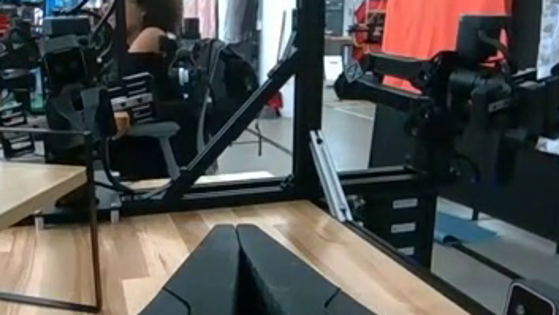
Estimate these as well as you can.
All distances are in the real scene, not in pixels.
distance from point <425, 3> to point <393, 141>: 0.97 m.
point <490, 49> camera depth: 0.85 m.
point <463, 230> depth from viewpoint: 3.34 m.
depth to point <472, 242>: 3.16 m.
real distance point <84, 78> to point <490, 49>: 0.61 m.
point <393, 141> z-depth: 3.90 m.
